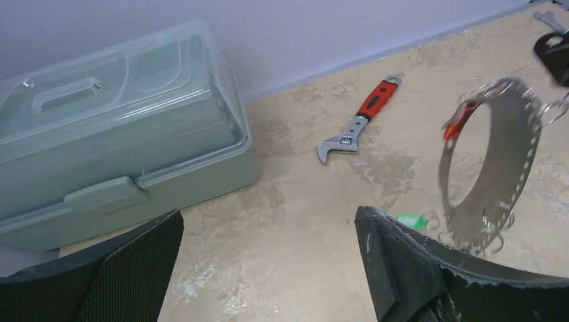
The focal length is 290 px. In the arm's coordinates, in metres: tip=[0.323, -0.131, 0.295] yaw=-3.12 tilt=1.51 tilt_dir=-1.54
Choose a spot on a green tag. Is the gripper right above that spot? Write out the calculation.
Green tag: at (419, 223)
Going straight down, the gripper lands at: (323, 315)
Offset right in the picture ≈ 0.147 m
Offset up in the picture ≈ 0.113 m
Picture right, in the arm's axes = (cos(yaw), sin(yaw)) = (cos(-3.12), sin(-3.12)) = (-1.000, -0.022)
Picture up, in the arm's axes = (-sin(yaw), cos(yaw)) = (0.022, -1.000)
Move = offset right · picture right + offset up · picture up = 0.147 · (-1.000, -0.022) + 0.113 · (0.022, -1.000) = (-0.145, -0.116) m
Goal = tip + move = (0.323, -0.131) + (-0.145, -0.116) = (0.178, -0.247) m
Length of the move = √((-0.145)² + (-0.116)²) = 0.186 m
Lined up (within 0.02 m)? 0.186 ≥ 0.02, so no
